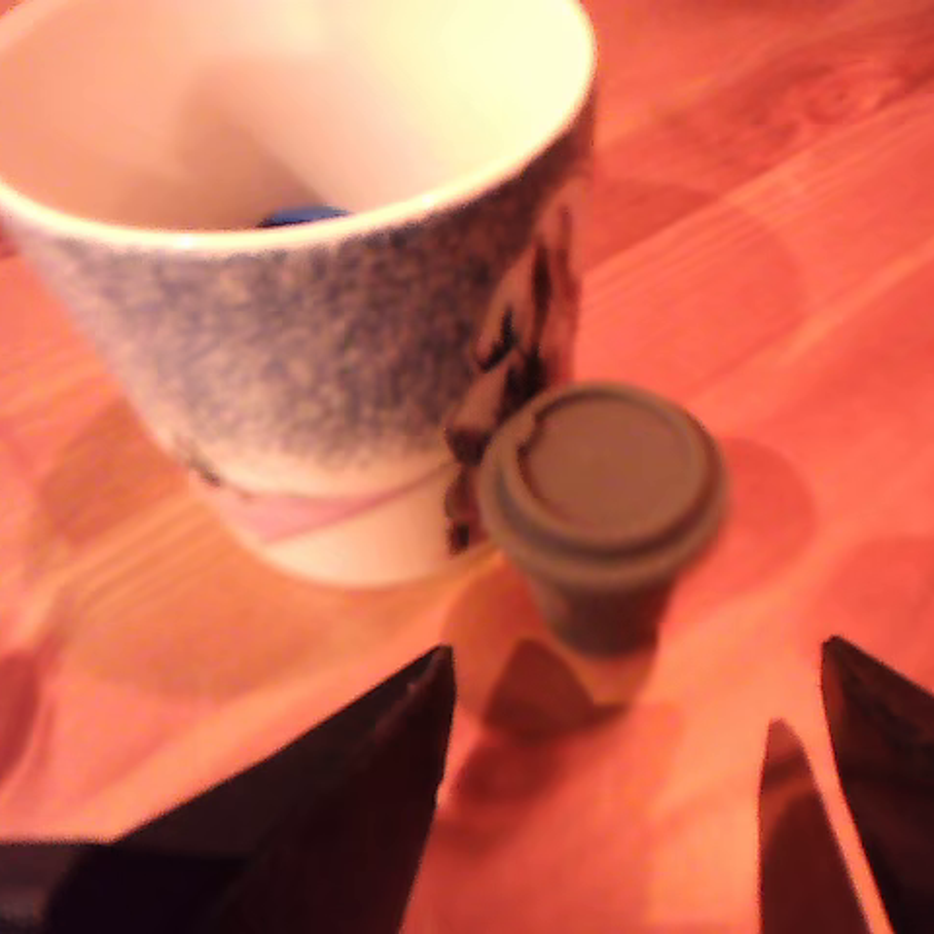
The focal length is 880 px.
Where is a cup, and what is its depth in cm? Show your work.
Position in the image: (327, 368)
Endpoints: (55, 292), (578, 292)
Span in the image = 578 − 55 = 523 px
True span ≈ 7.0 cm
Depth = focal length × true span / span in the image = 880 × 7.0 / 523 = 11.8 cm
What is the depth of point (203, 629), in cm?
15.5
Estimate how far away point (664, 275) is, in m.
0.216
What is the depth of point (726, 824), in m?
0.136
